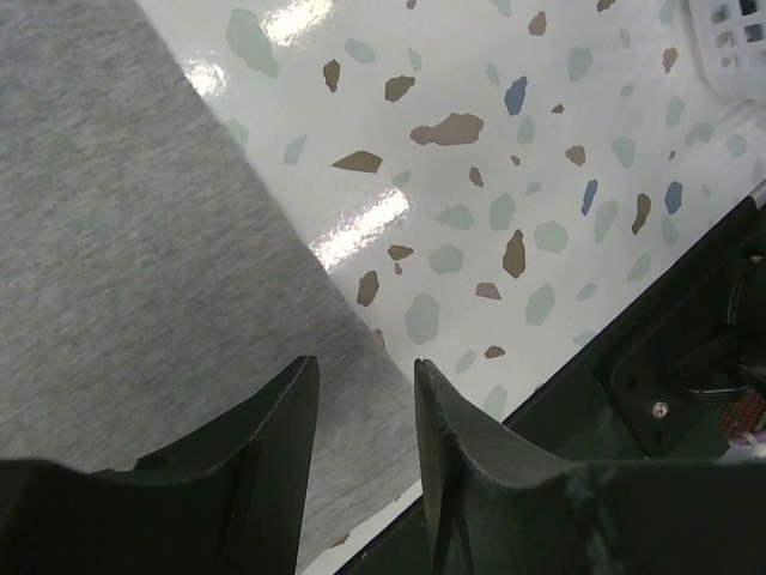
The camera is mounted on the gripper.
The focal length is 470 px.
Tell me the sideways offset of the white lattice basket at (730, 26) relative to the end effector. right by 153 mm
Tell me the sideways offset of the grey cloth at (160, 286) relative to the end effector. left by 68 mm
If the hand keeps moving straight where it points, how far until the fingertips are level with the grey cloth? 24 mm
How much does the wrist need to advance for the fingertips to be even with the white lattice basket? 133 mm
